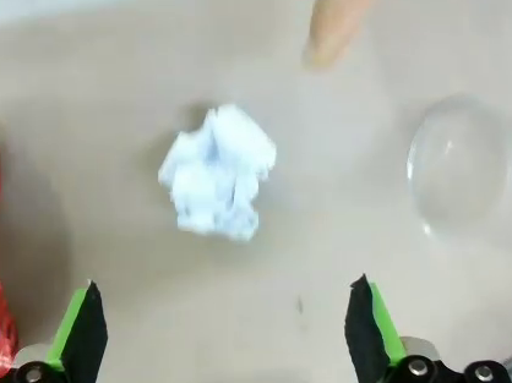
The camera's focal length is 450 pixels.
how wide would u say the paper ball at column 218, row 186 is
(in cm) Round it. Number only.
4

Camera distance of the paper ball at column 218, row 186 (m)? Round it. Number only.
0.19

